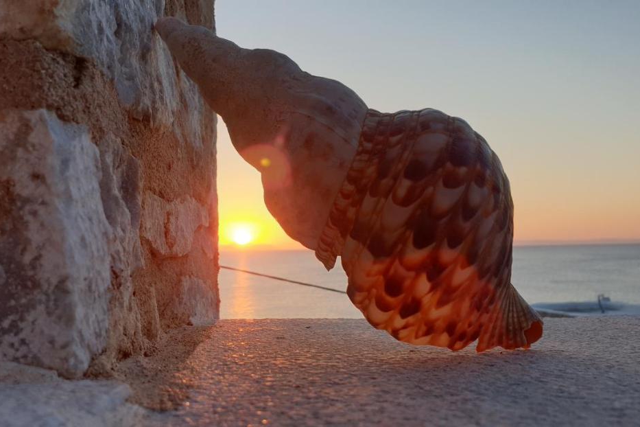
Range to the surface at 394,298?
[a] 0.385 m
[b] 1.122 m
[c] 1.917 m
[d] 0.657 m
a
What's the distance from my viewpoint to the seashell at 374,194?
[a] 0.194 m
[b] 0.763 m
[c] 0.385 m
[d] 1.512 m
c
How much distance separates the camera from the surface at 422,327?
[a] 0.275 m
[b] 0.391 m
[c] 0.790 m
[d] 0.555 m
b
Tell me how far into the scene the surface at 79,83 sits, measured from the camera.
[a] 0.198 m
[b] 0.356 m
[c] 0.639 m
b
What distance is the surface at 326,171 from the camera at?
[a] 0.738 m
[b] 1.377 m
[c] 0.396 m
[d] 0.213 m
c
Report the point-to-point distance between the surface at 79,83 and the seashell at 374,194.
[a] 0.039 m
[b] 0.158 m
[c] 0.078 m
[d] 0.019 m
b
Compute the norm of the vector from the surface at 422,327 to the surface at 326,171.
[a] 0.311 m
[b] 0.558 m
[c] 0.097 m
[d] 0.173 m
c
